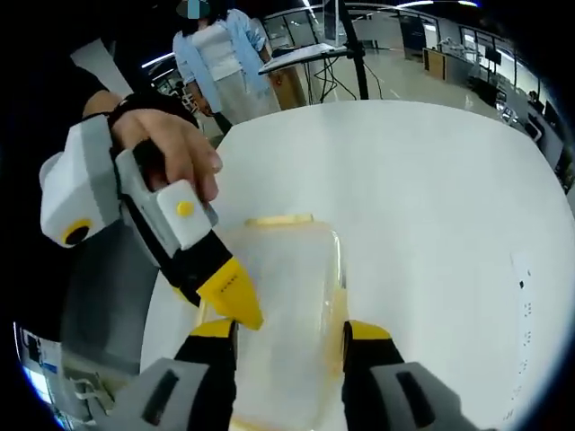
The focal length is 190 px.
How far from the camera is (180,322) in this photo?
0.219 meters

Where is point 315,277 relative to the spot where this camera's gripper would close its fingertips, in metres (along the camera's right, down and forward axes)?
(0.019, -0.003, 0.077)

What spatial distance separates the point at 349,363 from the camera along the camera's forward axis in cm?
6.9

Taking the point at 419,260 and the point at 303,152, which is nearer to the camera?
the point at 419,260

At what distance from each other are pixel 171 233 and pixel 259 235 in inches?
7.03

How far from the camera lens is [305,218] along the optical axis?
0.803 ft

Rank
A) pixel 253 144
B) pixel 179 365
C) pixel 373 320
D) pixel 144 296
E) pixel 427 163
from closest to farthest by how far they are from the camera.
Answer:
1. pixel 179 365
2. pixel 373 320
3. pixel 427 163
4. pixel 144 296
5. pixel 253 144

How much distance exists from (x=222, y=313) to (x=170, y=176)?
0.083 m

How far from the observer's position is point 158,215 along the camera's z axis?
3.00 inches

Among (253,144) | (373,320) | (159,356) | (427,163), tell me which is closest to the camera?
(373,320)

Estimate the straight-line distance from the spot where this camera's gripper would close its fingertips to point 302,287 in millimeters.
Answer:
76

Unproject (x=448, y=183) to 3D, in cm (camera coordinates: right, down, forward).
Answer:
(24.6, -7.4, 20.7)

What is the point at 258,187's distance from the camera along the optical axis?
31.2cm

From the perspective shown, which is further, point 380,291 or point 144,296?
point 144,296

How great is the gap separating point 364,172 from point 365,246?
0.123m

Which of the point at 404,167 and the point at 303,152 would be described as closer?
the point at 404,167

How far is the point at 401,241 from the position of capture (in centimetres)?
19.5

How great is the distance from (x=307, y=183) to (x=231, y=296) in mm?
223

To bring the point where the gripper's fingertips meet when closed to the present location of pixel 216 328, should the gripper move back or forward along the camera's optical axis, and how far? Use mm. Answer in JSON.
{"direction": "back", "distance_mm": 36}

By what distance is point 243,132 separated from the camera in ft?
1.502

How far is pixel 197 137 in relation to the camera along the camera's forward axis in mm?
103

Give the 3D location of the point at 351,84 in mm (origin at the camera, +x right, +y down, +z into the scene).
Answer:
(952, -2226, 2116)

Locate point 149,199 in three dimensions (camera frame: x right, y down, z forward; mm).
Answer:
(-67, -15, 73)

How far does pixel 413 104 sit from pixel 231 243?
560 mm

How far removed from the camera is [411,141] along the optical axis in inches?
10.68

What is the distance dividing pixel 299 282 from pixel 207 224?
0.142 metres

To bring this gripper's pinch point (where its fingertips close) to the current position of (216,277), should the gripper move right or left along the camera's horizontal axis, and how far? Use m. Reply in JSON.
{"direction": "left", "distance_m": 0.050}
